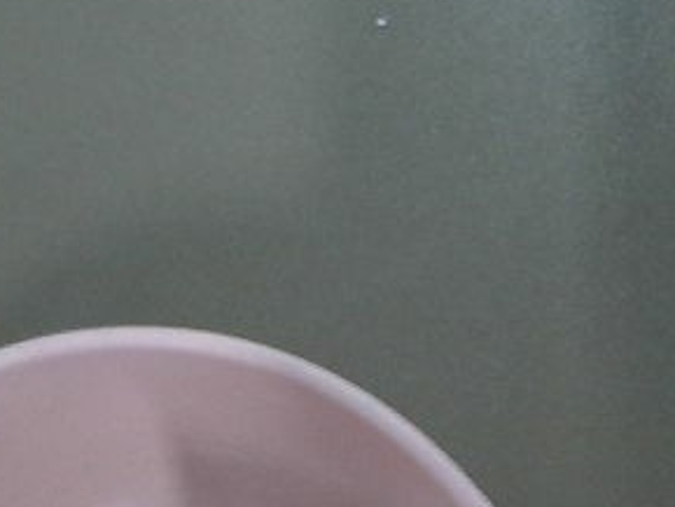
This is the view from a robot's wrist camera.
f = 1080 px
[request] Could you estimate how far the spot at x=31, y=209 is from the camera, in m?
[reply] 0.233
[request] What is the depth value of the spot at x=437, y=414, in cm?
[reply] 20.6
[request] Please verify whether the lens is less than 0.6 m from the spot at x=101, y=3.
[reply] Yes
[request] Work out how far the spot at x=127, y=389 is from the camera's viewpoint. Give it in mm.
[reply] 186
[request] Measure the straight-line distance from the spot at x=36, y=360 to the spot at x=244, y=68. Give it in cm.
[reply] 7.8
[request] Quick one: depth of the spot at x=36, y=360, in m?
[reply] 0.180
